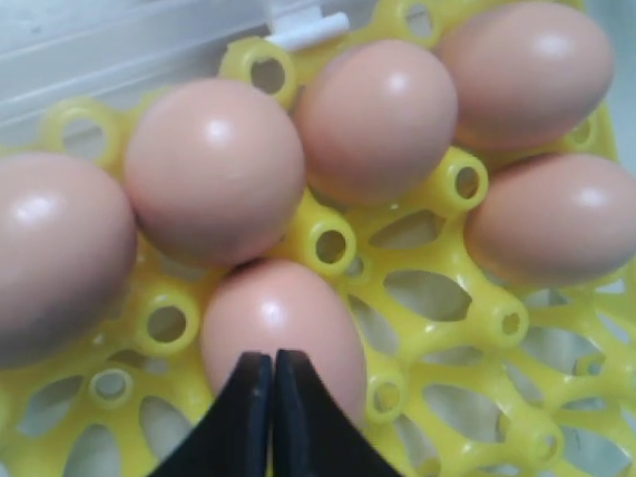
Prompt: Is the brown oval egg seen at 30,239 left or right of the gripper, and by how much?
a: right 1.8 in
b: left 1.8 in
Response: b

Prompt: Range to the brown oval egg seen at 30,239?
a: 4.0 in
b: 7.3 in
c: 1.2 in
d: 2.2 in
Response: a

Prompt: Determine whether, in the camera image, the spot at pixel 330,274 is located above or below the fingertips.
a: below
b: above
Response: b

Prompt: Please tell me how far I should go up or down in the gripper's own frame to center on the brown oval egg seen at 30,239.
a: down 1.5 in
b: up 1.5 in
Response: b

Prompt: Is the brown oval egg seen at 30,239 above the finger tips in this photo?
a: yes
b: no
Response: a

